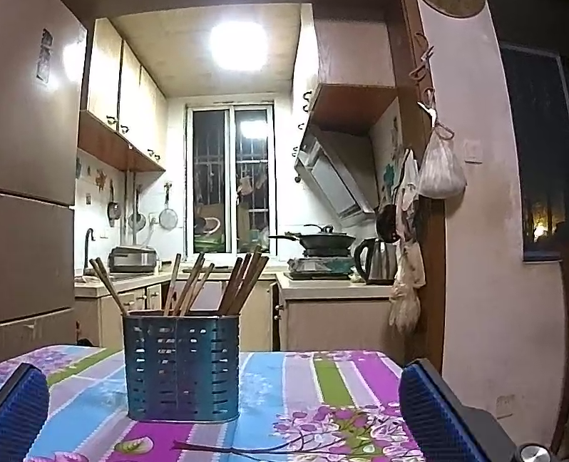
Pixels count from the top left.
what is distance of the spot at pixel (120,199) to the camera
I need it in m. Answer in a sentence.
From the lens, the spot at pixel (120,199) is about 3.516 m away.
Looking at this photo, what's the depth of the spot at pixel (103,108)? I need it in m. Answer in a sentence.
The spot at pixel (103,108) appears at a camera distance of 2.228 m.
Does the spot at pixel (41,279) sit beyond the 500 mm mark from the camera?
yep
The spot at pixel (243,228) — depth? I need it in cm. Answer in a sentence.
Seen from the camera, the spot at pixel (243,228) lies at a depth of 386.8 cm.
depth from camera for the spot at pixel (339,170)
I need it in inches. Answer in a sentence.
From the lens, the spot at pixel (339,170) is about 96.6 in away.
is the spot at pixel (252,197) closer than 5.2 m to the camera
yep
